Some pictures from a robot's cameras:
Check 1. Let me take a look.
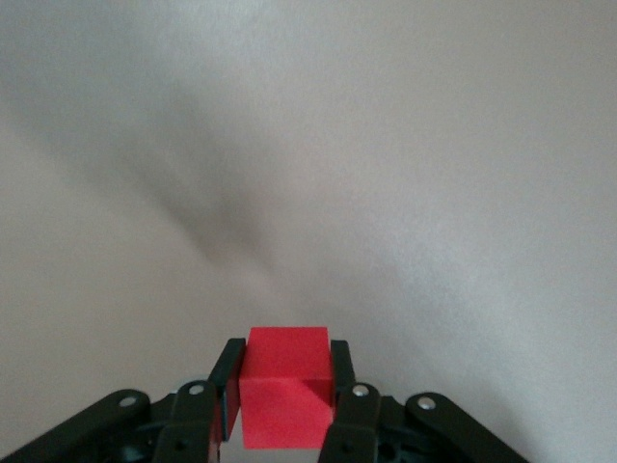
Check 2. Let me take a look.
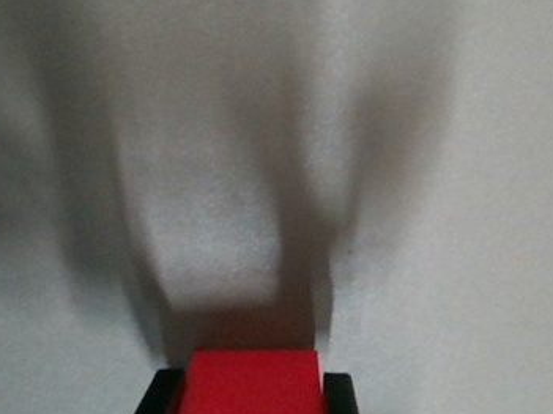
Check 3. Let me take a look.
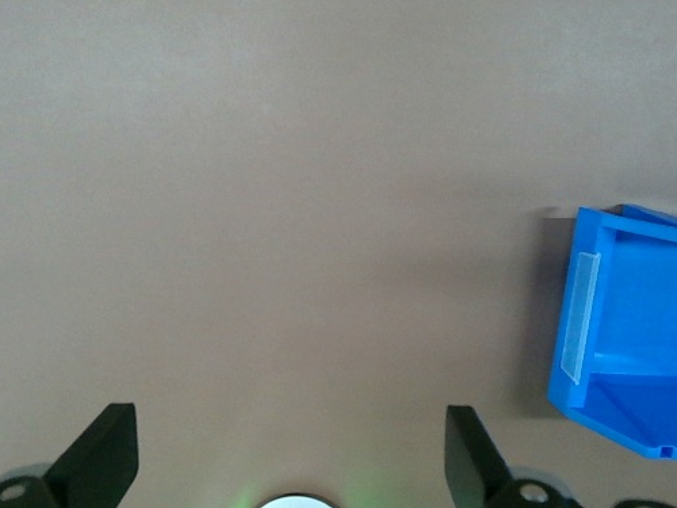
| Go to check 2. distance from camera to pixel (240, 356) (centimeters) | 16.3 |
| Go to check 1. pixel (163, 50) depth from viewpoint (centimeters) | 22.2 |
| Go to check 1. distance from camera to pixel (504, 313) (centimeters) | 27.1 |
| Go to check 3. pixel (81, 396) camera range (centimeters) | 69.5 |
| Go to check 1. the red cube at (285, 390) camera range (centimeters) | 13.5 |
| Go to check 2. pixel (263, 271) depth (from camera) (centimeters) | 16.1 |
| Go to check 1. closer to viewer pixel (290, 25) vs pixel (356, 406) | pixel (356, 406) |
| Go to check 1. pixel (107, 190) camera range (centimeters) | 24.4 |
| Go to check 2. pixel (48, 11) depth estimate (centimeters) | 13.0 |
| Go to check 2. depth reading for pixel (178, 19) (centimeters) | 13.2 |
